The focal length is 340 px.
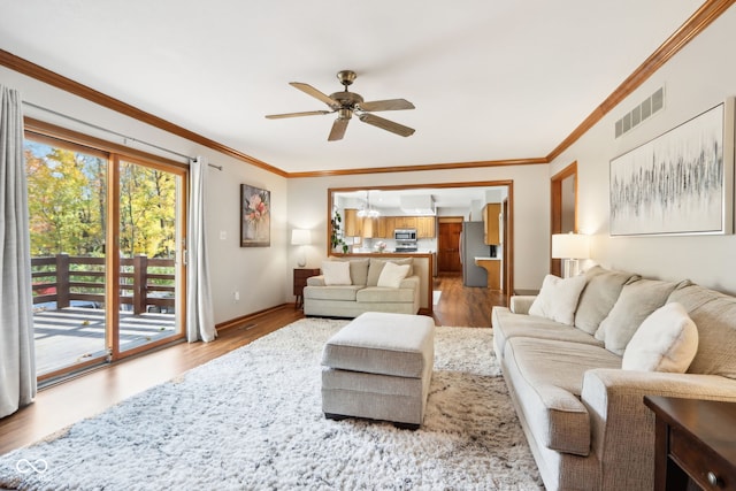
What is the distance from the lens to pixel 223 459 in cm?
177

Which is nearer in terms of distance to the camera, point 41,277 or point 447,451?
point 447,451

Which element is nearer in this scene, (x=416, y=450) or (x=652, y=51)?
(x=416, y=450)

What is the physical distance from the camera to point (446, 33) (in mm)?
2141

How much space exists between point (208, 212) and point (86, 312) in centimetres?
165

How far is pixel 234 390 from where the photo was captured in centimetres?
259

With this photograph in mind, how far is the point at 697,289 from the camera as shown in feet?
5.94

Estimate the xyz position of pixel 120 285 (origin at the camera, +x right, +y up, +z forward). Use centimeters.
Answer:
(-243, -40, 332)

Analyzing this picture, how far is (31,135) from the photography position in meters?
2.62

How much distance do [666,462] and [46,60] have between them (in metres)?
4.02

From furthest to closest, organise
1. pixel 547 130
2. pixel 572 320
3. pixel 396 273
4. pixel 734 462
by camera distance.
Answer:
pixel 396 273 > pixel 547 130 > pixel 572 320 > pixel 734 462

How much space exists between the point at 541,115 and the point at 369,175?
3.09m

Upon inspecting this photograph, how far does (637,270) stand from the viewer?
2725 mm

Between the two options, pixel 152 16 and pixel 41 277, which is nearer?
pixel 152 16

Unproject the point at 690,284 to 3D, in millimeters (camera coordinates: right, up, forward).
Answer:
(1842, -223, 1931)

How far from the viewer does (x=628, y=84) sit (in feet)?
9.03

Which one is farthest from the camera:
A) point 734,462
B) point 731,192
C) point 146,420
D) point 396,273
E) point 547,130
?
point 396,273

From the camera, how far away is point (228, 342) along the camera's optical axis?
3.96 m

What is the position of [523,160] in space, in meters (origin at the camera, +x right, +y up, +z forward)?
(2.45, 1.34, 5.31)

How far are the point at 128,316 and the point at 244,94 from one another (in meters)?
2.73

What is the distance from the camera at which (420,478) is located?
1625 millimetres

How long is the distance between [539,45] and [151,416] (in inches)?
140

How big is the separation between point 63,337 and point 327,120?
3.41 m
